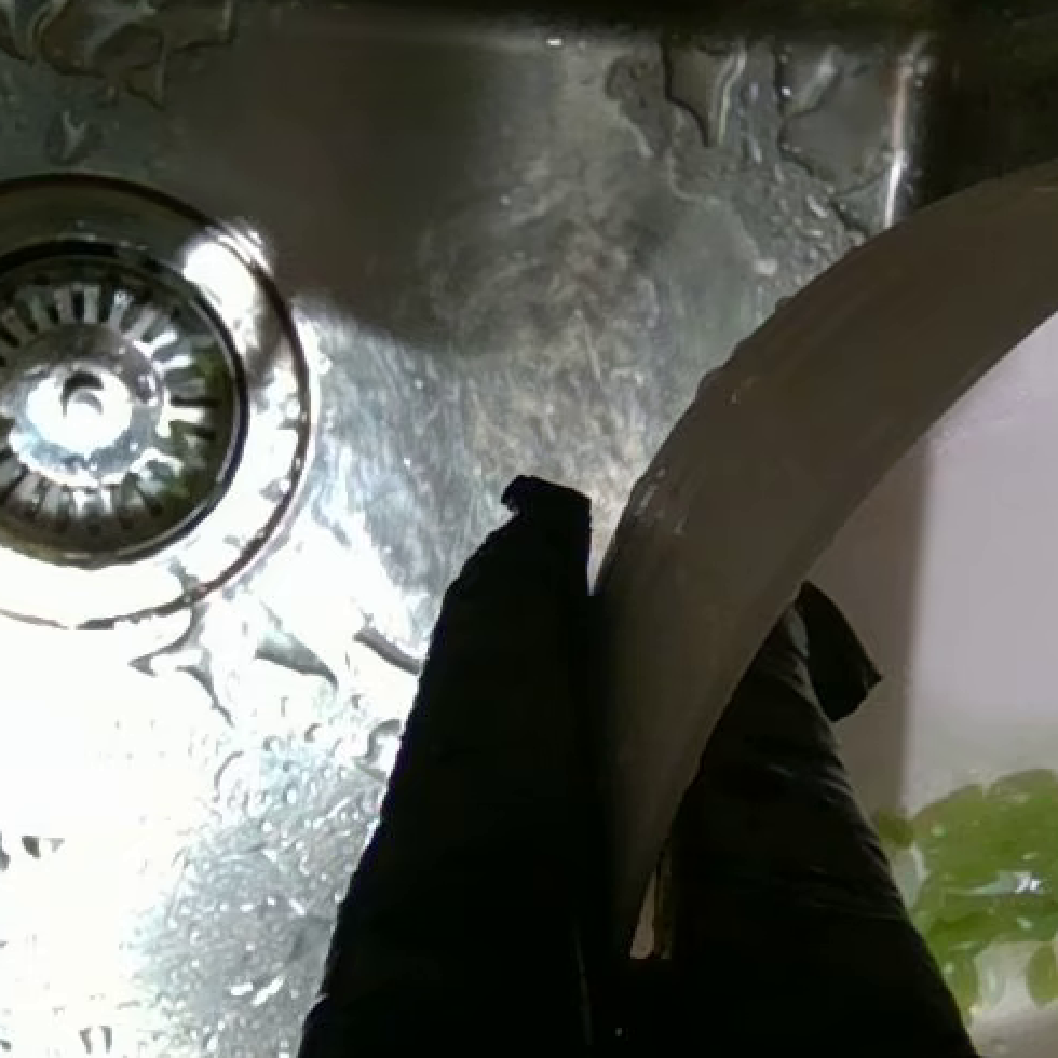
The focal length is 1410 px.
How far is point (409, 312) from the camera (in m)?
0.402
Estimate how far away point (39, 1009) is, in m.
0.432
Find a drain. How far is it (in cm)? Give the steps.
Location: (76, 391)
Edges: (35, 181), (118, 622)
Size in the image = sqrt((118 - 35)^2 + (622 - 181)^2) = 449 px
Real size ≈ 12.1 cm
Distance = focal length * real size / size in the image = 1410 * 12.1 / 449 = 38.0 cm
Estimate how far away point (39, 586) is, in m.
0.395
